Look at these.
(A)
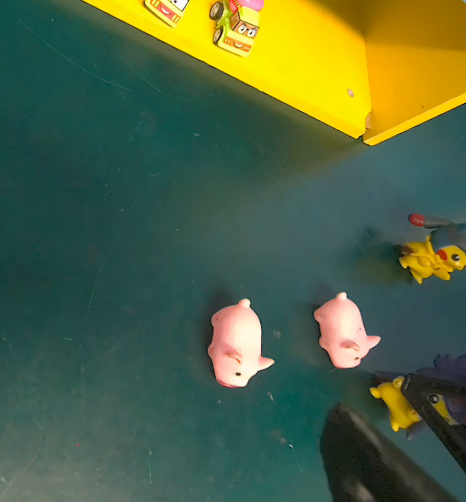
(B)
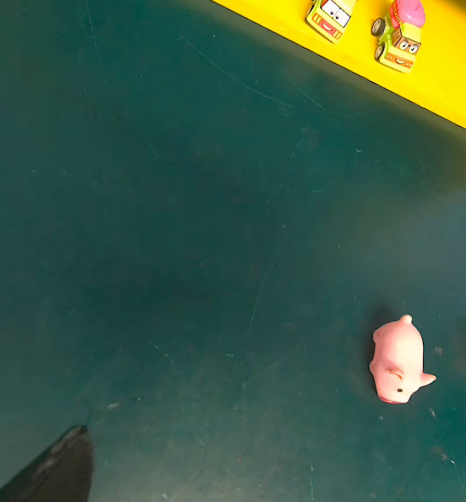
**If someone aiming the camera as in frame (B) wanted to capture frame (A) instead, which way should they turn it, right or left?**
right

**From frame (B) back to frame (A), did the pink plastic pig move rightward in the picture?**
no

